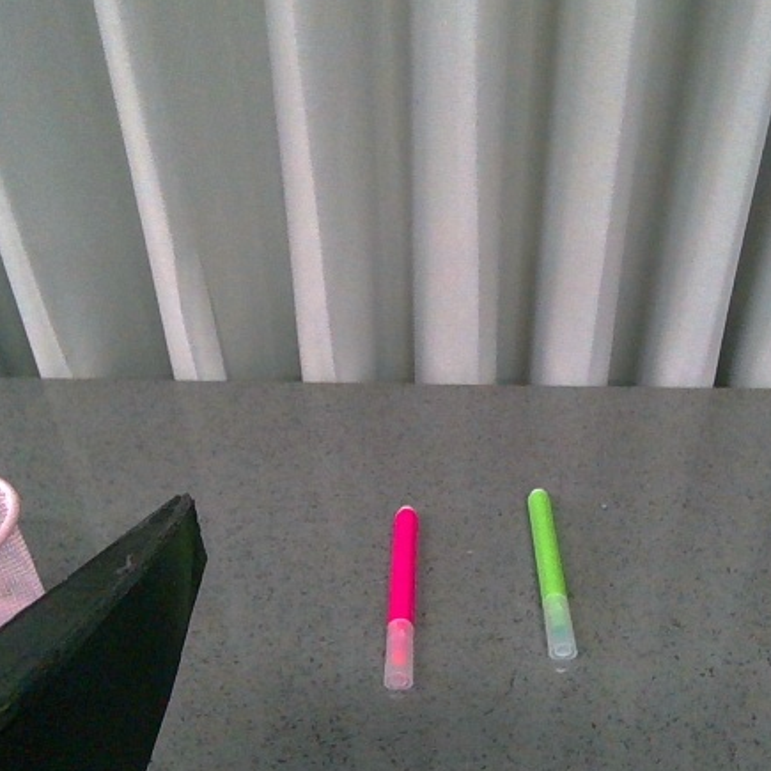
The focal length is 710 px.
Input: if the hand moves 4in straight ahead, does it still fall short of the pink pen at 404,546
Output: yes
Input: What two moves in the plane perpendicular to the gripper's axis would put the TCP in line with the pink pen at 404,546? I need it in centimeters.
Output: 2.0 to the left, 26.2 down
